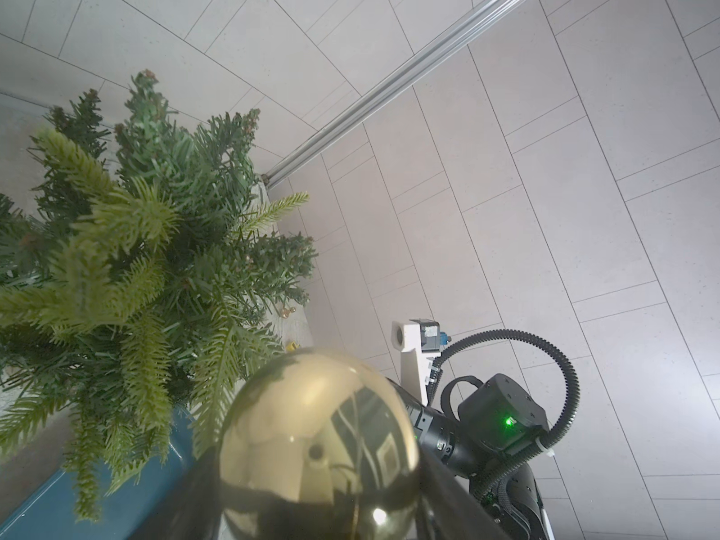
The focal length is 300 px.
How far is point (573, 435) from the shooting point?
0.669 m

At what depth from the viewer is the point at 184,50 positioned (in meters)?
0.448

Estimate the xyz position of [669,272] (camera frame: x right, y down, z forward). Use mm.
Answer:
(541, 6, 612)

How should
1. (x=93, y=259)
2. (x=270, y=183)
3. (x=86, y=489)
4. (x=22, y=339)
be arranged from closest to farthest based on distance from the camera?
1. (x=93, y=259)
2. (x=86, y=489)
3. (x=22, y=339)
4. (x=270, y=183)

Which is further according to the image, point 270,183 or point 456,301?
point 270,183

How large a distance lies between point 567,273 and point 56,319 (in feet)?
2.528

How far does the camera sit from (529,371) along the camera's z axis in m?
0.689

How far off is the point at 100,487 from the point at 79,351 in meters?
0.092

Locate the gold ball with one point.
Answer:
(318, 448)

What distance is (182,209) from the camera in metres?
0.150

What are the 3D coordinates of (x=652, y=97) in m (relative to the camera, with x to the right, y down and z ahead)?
(0.501, -0.279, 0.611)

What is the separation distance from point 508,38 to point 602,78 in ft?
0.610

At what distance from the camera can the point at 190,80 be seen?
0.497 metres

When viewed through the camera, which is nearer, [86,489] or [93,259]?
[93,259]

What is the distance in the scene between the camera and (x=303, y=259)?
0.150 meters

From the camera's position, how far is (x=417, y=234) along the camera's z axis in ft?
2.474

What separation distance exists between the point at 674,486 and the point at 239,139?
0.907 meters

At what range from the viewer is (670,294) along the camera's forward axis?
61.3 cm
